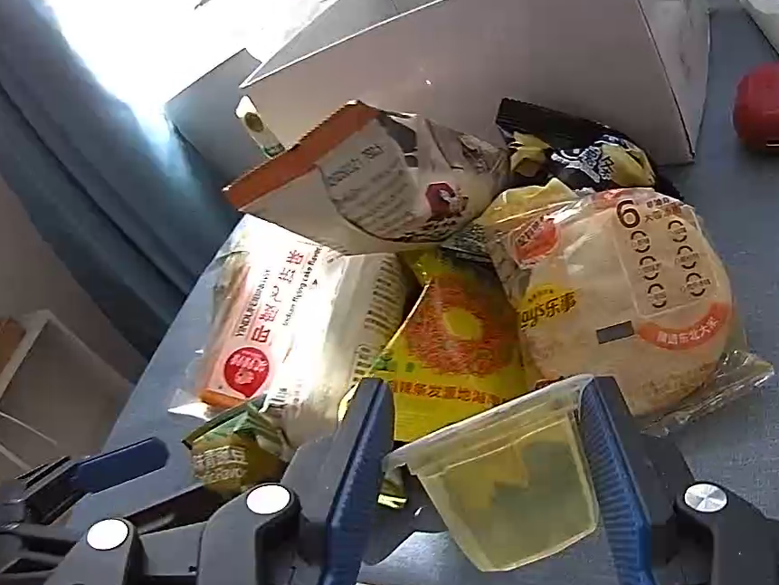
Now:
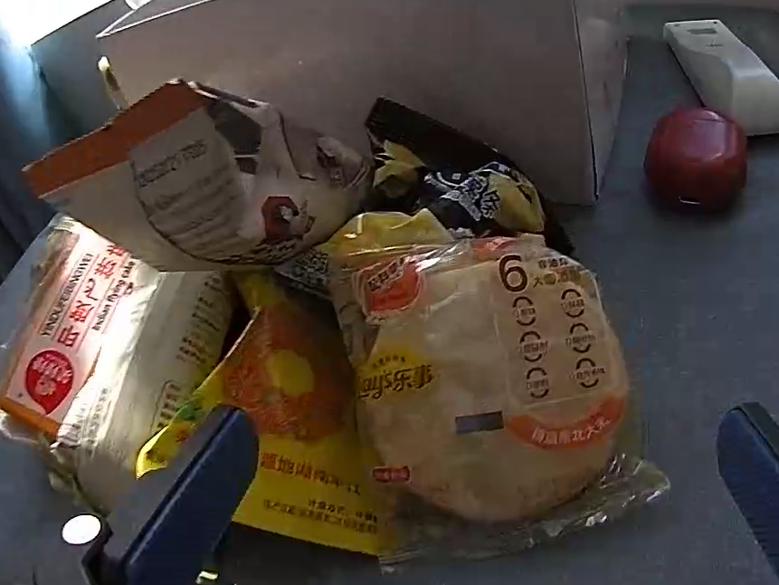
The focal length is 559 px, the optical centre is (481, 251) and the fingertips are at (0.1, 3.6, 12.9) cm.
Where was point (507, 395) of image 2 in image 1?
[634, 308]
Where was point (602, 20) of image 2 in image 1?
[674, 2]
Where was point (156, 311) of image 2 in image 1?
[344, 293]
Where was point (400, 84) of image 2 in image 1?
[516, 85]
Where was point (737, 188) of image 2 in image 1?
out of view
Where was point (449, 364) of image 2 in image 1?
[587, 290]
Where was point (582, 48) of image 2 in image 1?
[653, 34]
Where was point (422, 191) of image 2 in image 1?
[550, 167]
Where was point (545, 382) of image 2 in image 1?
[663, 295]
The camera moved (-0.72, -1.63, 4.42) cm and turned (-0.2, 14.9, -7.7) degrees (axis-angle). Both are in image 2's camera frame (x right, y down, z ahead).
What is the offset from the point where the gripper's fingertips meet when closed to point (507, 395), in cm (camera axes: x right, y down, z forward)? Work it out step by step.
In image 1: (634, 308)
Lens distortion: small
With the camera's turn undone = (634, 308) rotated by (0.2, -14.9, 7.7) degrees = (477, 314)
Shift in y = 314 - 395 = -81 px
Pixels from centre = 314 - 251 = 63 px
Depth = (focal length * move down - pixels from centre * move ahead) / shift = (559 * (-1.63) - 63 * 4.42) / (-81) = (-911.17 - 278.46) / (-81) = -1189.63 / (-81) = 14.7 cm
Right of the camera = (x - centre x) * depth / focal length = (507 - 481) * 14.7 / 559 = 0.7 cm
Down from the camera = (y - centre y) * depth / focal length = (395 - 251) * 14.7 / 559 = 3.8 cm
Offset = (right, down, depth) - fingertips = (0.7, 3.8, 14.7) - (0.1, 3.6, 12.9) = (0.6, 0.2, 1.8) cm
Is that point where the fingertips would close? no
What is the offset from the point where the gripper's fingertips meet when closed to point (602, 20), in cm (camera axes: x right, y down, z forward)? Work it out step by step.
In image 1: (674, 2)
Lens distortion: too large to triangulate
Depth by eye ≈ 24.0 cm
Right of the camera ≈ 5.6 cm
Down from the camera ≈ -10.8 cm
Offset = (right, down, depth) - fingertips = (5.6, -10.8, 24.0) - (0.1, 3.6, 12.9) = (5.5, -14.4, 11.1) cm
Is that point where the fingertips would close? no
